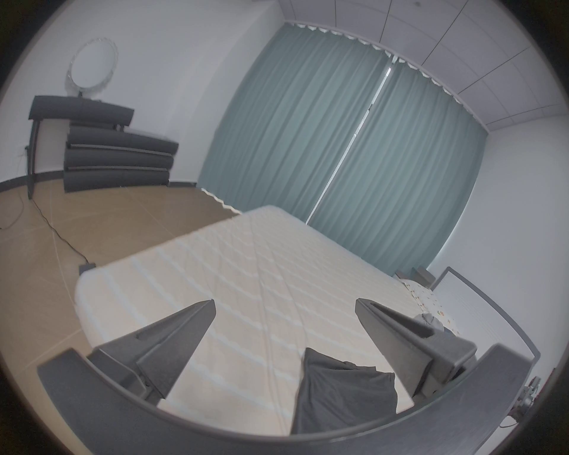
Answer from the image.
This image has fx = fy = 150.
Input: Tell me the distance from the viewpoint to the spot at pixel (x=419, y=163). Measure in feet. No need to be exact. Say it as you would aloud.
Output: Four feet
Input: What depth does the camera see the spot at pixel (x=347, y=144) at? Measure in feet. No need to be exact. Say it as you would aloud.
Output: Five feet
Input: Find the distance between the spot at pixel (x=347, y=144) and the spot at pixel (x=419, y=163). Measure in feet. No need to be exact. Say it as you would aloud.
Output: Three feet
